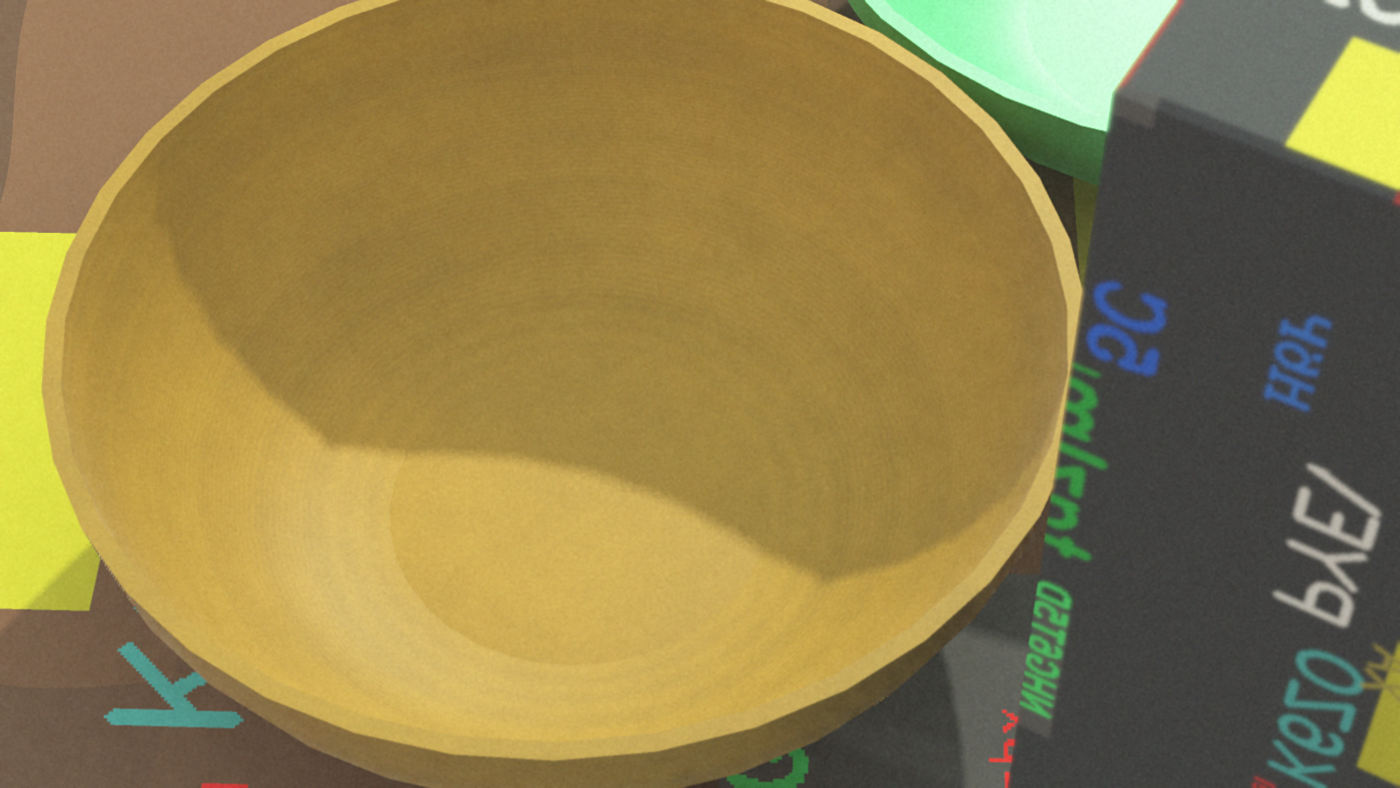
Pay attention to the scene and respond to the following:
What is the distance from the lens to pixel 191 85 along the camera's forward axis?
21.40 inches

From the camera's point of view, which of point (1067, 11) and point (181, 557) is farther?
point (1067, 11)

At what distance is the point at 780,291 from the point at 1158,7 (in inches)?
4.45

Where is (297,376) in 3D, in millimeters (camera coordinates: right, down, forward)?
(-70, -3, 480)

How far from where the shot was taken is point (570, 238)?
0.500m

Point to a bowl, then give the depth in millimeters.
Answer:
(564,381), 490 millimeters

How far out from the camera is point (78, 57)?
21.61 inches

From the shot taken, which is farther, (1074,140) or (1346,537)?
(1074,140)

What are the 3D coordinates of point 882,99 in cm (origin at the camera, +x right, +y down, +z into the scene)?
(3.2, -5.1, 47.5)

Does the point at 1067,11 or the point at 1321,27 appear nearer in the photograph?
the point at 1321,27

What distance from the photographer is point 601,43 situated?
1.612 feet

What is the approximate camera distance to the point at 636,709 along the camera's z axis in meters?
0.444

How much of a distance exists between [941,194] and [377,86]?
0.102m

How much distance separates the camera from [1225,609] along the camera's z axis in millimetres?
277

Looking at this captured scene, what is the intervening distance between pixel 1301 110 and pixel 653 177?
0.898ft

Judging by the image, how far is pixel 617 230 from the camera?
0.500 m

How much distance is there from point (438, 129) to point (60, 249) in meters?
0.079

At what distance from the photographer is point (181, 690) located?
45.4 cm
